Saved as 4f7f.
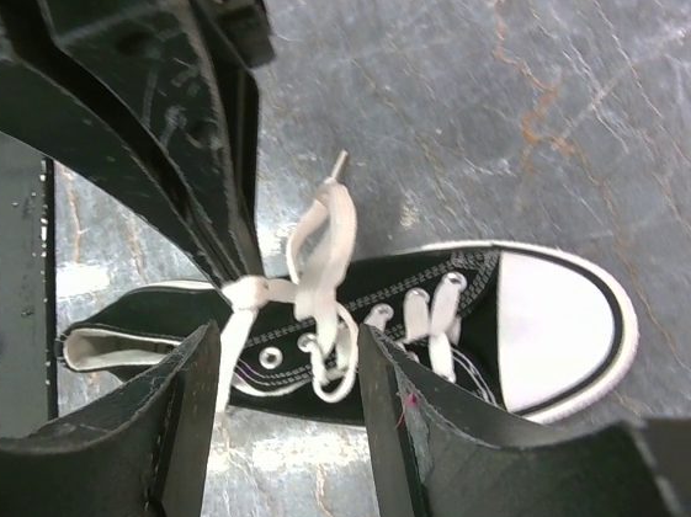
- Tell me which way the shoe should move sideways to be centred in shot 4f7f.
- left
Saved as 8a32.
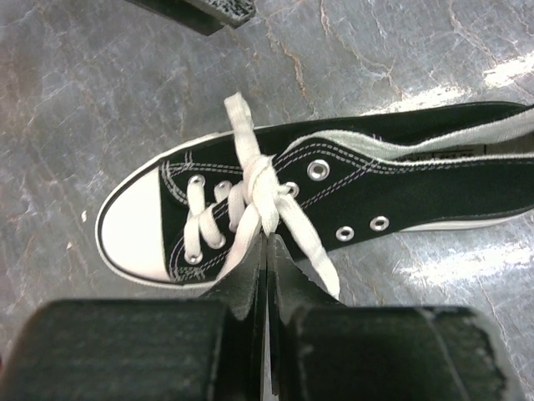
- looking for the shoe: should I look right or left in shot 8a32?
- right
